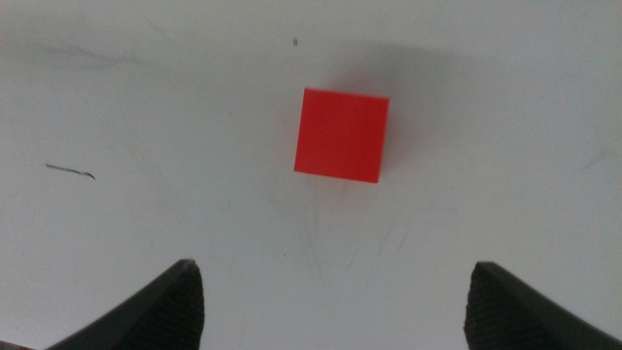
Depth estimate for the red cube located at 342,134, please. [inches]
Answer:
Approximately 9.8 in
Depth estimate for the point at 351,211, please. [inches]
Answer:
Approximately 11.8 in
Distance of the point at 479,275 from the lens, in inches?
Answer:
Approximately 4.3 in
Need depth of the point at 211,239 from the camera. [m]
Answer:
Approximately 0.310 m
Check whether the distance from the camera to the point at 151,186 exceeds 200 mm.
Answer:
Yes
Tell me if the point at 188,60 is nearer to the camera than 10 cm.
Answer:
No
